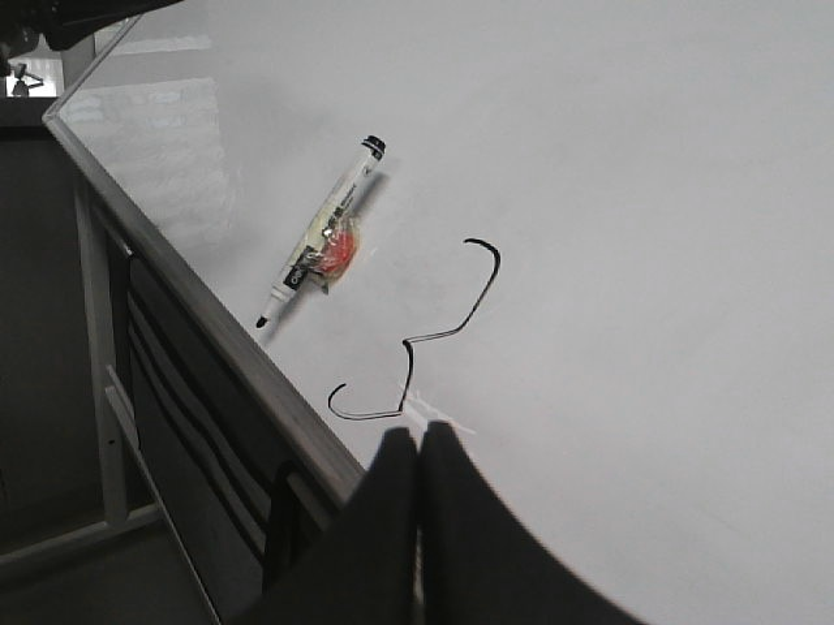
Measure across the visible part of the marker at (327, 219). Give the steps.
Actual span ≈ 13.7 cm
Edge pixels: (260, 327), (378, 138)
Apparent span = sqrt((378 - 260)^2 + (327 - 138)^2) = 223 px
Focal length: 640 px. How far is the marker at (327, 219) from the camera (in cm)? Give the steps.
Distance = focal length * actual span / apparent span = 640 * 13.7 / 223 = 39.3 cm
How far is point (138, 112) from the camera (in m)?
0.679
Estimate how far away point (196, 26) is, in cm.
71.6
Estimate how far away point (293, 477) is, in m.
0.382
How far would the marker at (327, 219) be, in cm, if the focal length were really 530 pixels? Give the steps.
Distance = focal length * actual span / apparent span = 530 * 13.7 / 223 = 32.6 cm
